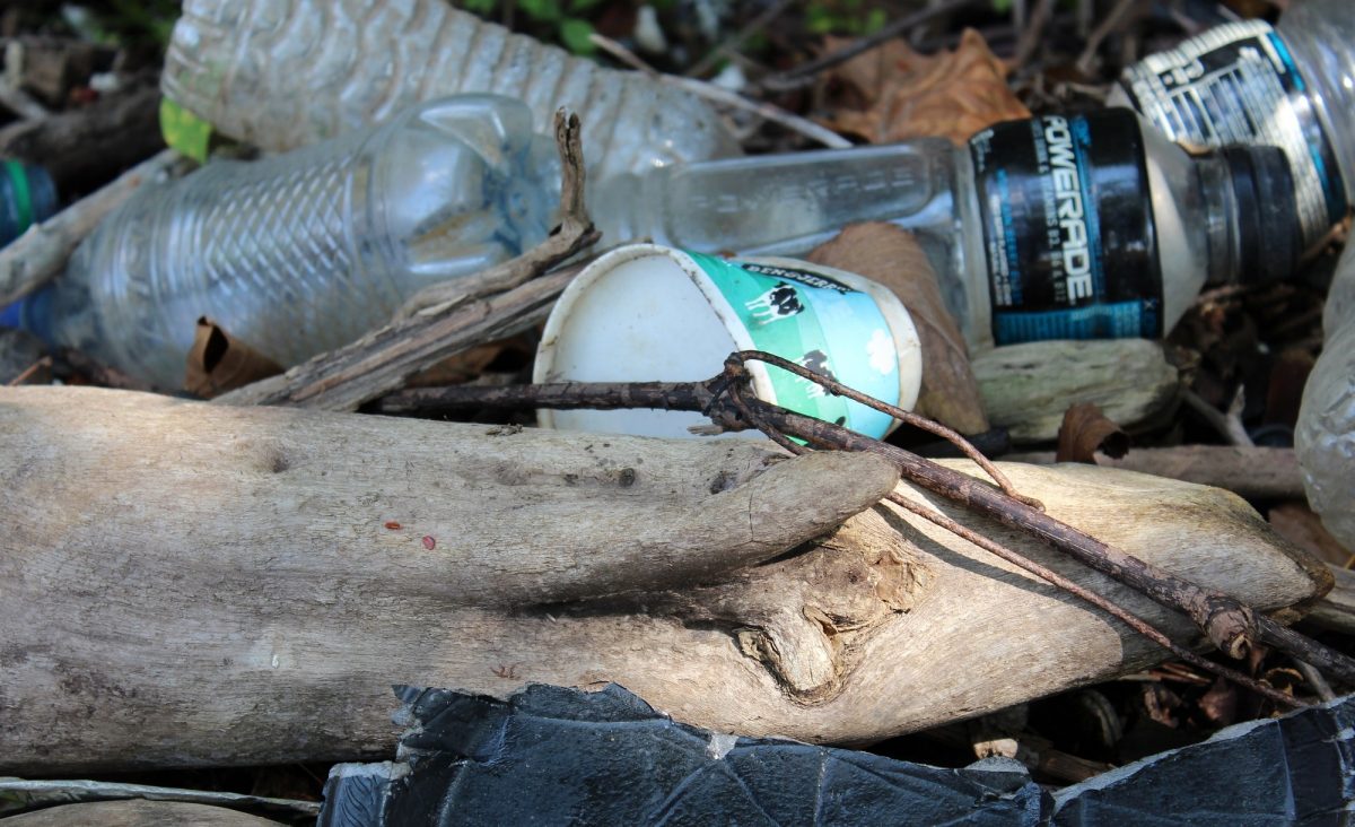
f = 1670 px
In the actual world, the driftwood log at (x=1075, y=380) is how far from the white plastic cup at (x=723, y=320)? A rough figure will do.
13 cm
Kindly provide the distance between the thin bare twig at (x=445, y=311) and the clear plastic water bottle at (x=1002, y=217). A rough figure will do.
16 cm
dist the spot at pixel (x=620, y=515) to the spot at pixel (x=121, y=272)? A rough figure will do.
27 cm
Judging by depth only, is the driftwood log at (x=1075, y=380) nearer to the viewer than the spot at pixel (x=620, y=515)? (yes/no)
no
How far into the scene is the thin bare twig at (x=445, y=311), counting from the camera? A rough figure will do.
45 cm
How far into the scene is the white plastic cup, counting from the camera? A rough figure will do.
40 cm
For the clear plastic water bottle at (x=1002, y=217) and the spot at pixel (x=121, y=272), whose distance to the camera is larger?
the spot at pixel (x=121, y=272)
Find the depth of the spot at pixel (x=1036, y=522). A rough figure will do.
38 cm
